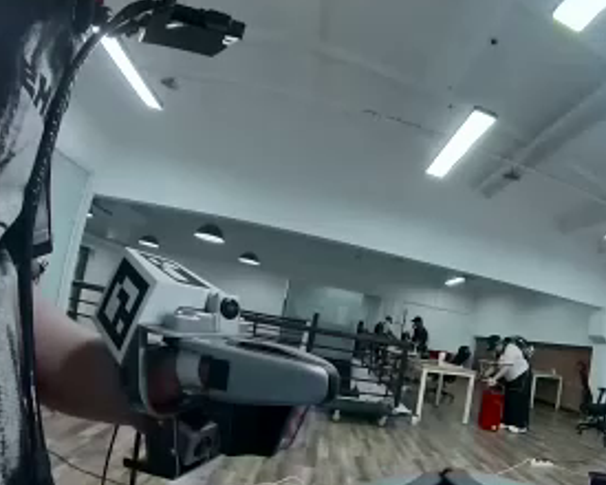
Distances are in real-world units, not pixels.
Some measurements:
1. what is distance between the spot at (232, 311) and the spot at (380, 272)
roughly 5.45 m
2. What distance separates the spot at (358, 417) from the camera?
The depth is 3.68 m.
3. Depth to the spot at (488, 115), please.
Somewhere near 2.22 m.
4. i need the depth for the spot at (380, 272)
5.55 m or so.
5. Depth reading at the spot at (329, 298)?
It's about 5.58 m away.
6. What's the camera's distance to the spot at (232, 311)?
0.28 m, roughly.
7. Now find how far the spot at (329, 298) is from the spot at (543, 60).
Approximately 4.44 m.
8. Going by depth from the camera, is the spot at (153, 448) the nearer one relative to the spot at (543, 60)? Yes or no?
Yes.
